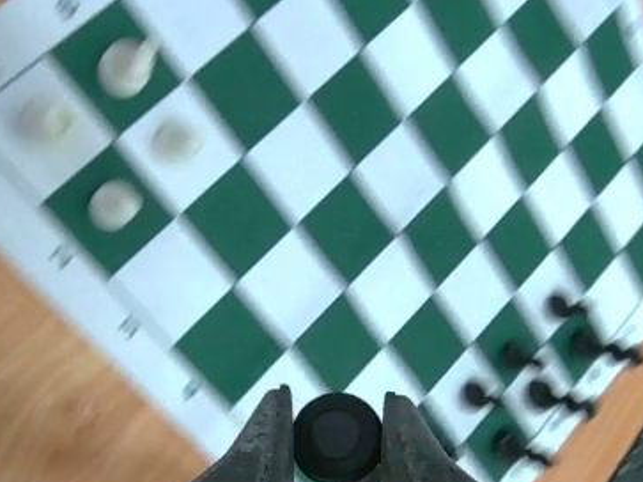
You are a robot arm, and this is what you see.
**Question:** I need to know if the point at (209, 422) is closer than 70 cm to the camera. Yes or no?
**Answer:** yes

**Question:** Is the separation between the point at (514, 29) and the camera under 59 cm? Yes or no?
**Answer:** yes

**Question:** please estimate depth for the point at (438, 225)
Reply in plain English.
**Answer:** Roughly 36.9 cm.

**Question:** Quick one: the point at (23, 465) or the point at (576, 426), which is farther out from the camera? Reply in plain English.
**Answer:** That's the point at (576, 426).

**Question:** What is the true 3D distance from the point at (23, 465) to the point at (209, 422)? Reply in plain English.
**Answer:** I get 7.3 cm.

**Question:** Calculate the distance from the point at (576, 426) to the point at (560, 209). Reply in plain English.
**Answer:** Around 12.6 cm, point to point.

